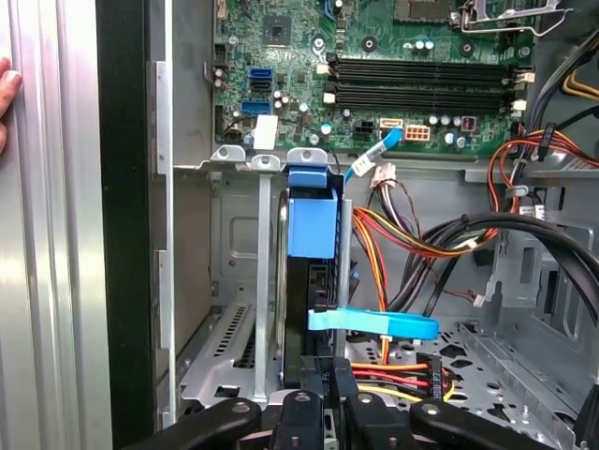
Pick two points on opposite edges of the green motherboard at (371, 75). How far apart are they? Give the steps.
True size: about 20.3 cm
Opposite edges: (214, 72), (481, 78)
Size in pixels = sqrt((481 - 214)^2 + (78 - 72)^2) = 267 px
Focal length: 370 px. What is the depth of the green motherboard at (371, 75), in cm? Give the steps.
Distance = focal length * true size / size in pixels = 370 * 20.3 / 267 = 28.1 cm
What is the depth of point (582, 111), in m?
0.296
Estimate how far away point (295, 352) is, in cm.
17.6
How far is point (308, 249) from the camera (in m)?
0.166
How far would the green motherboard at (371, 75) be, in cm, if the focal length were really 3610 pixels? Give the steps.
Distance = focal length * true size / size in pixels = 3610 * 20.3 / 267 = 274.5 cm
